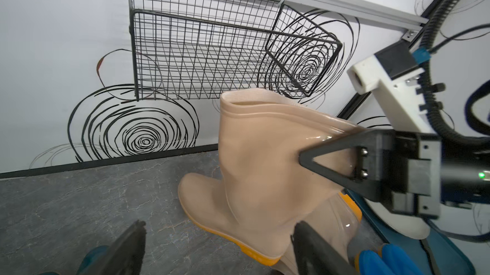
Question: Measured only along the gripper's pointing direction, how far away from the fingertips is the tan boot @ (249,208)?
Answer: 12.2 cm

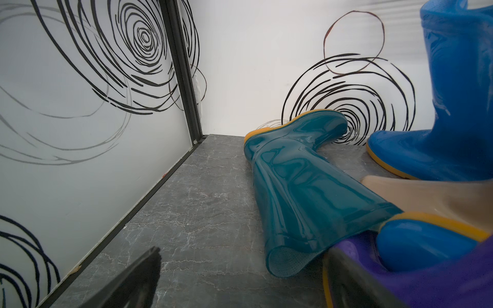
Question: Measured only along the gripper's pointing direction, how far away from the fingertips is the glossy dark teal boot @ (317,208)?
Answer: 9.6 cm

